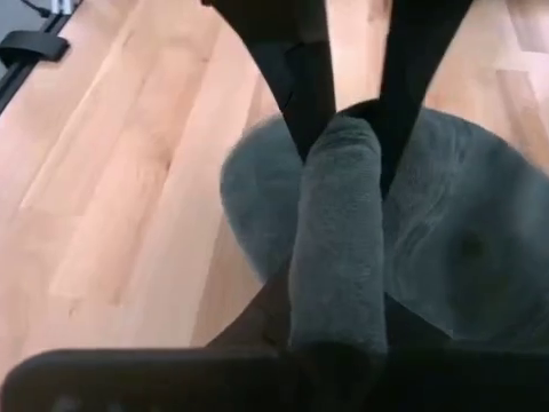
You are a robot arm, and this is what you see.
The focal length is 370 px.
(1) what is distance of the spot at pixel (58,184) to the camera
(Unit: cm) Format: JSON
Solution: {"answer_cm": 24.4}
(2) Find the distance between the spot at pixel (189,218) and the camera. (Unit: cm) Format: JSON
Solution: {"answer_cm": 23.2}
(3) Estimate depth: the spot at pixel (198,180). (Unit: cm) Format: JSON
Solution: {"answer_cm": 24.6}
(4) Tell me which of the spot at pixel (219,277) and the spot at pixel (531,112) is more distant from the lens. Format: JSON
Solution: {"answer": "spot at pixel (531,112)"}
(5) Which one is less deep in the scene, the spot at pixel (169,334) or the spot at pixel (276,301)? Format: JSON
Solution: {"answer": "spot at pixel (276,301)"}
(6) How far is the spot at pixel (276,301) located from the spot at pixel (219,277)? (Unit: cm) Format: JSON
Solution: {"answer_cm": 14.3}
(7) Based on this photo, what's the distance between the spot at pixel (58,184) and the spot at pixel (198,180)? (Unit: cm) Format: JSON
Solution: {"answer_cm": 9.1}
